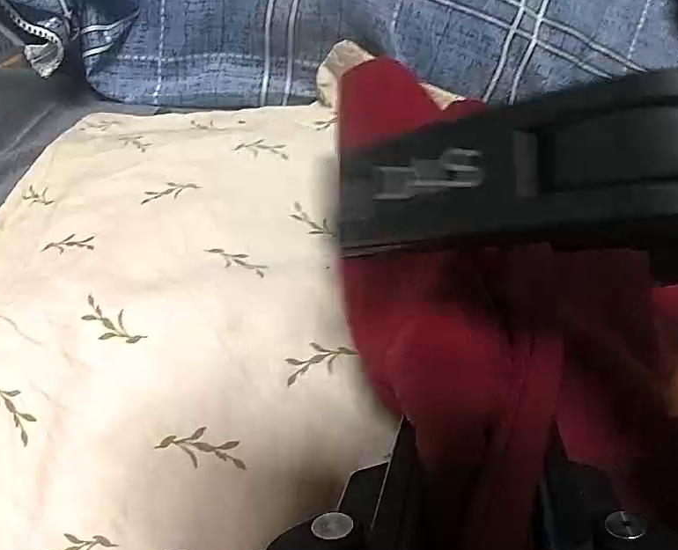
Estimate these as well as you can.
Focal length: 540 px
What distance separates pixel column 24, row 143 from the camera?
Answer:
25.9 cm
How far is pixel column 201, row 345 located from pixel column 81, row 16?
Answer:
23.8 cm
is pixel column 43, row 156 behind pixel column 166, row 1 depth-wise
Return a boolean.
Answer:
false
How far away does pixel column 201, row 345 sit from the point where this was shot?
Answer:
17.4 cm
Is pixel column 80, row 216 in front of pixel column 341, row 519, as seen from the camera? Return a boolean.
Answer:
false
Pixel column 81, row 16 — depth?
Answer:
27.9 cm
